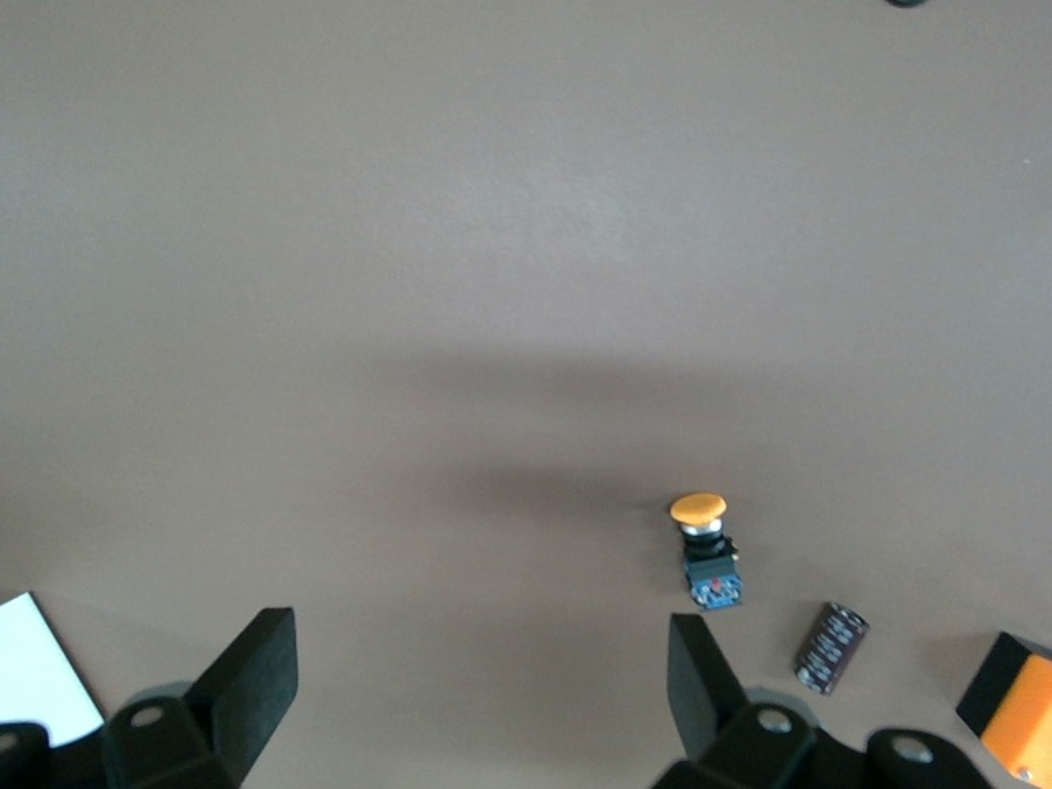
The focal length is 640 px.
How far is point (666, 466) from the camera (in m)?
0.472
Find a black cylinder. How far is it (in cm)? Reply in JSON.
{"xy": [835, 646], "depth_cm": 46.2}
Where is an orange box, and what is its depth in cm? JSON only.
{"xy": [1018, 724], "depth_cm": 43.9}
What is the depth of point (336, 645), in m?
0.518
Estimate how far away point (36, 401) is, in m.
0.500
